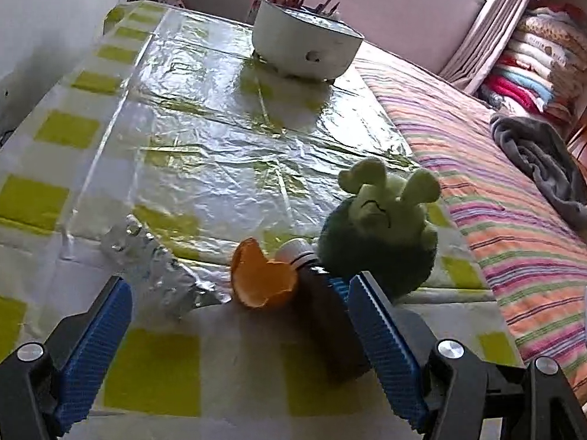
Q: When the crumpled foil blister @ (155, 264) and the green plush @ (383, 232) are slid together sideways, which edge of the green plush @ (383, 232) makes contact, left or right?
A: left
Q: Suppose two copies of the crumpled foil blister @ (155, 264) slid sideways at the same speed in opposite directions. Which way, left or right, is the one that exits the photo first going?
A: left
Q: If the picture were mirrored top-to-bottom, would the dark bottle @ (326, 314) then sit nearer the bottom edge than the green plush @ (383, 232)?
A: no
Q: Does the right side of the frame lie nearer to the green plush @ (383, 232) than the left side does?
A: yes
